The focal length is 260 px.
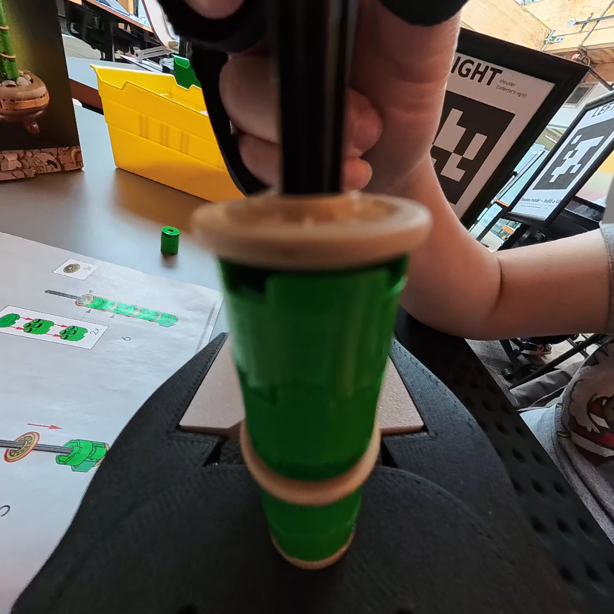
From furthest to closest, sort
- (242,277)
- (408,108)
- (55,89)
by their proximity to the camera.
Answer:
(55,89) → (408,108) → (242,277)

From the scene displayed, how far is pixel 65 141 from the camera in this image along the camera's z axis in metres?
0.277

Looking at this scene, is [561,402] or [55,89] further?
[561,402]

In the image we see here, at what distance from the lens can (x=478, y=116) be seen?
0.436 metres

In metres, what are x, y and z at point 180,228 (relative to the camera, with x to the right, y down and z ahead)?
(-0.145, -0.090, 0.296)

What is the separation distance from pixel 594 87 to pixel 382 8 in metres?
8.126

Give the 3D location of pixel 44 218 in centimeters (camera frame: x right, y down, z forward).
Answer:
(-23.2, -7.8, 22.7)

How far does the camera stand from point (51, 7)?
22.4cm

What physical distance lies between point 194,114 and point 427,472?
1.270 ft

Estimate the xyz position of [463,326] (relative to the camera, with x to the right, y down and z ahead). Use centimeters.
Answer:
(16.8, 2.0, 27.7)

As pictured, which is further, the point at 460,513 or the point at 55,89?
the point at 55,89

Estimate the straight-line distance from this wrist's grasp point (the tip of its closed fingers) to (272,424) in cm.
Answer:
11.6

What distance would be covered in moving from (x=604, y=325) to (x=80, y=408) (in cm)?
40.7

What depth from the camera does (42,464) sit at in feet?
0.374

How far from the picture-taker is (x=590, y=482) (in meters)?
0.232

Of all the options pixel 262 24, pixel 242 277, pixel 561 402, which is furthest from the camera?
pixel 561 402

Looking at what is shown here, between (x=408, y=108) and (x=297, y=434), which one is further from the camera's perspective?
(x=408, y=108)

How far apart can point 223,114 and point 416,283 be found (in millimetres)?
214

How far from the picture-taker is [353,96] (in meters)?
0.075

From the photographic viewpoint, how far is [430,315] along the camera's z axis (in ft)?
0.902

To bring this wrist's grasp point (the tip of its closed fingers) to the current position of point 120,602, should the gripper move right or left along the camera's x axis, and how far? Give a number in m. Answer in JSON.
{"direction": "left", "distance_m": 0.027}

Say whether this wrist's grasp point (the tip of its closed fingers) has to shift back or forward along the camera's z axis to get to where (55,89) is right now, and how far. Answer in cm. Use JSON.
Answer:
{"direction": "forward", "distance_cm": 9.7}

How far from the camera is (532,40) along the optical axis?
456.0 cm

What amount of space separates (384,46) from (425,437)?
4.09 inches

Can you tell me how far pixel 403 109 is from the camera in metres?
0.085

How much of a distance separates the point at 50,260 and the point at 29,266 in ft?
0.044

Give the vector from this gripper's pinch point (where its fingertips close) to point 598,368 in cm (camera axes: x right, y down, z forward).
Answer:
(29.9, 7.8, 11.1)
